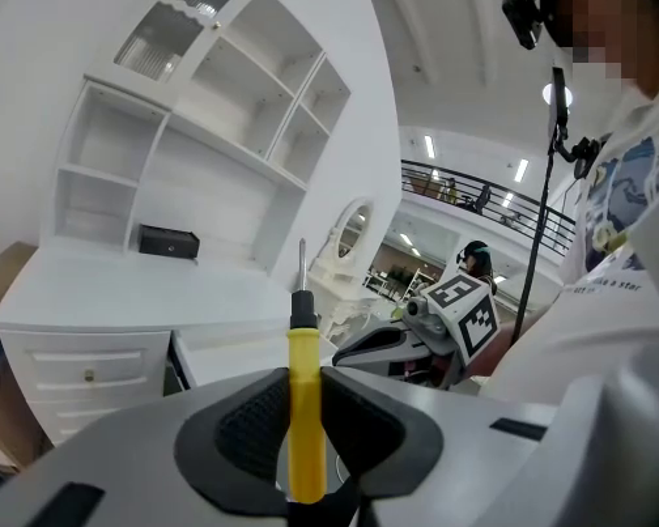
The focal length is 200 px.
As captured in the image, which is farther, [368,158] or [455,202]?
[455,202]

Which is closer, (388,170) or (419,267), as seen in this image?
(388,170)

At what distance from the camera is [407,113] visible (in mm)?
3562

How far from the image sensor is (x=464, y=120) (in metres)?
3.002

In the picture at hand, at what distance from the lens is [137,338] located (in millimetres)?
268

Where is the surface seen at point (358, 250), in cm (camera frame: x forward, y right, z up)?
(193.0, 28.8, 12.9)

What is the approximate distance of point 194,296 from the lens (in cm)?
47.6

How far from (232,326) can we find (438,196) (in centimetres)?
416.3

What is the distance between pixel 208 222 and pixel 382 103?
5.068ft

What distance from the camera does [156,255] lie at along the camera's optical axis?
56.7cm

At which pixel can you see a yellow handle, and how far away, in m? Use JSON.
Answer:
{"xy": [305, 409], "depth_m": 0.095}

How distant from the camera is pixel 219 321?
434mm

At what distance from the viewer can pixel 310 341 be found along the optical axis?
0.364 ft

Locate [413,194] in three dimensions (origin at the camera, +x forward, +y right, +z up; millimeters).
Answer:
(3564, 1610, 1312)

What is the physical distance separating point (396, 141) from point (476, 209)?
8.332 ft

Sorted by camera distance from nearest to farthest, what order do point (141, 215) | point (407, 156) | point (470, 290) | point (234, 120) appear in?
point (470, 290) < point (141, 215) < point (234, 120) < point (407, 156)

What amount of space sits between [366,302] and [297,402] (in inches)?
64.82

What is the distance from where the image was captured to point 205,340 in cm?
44.0
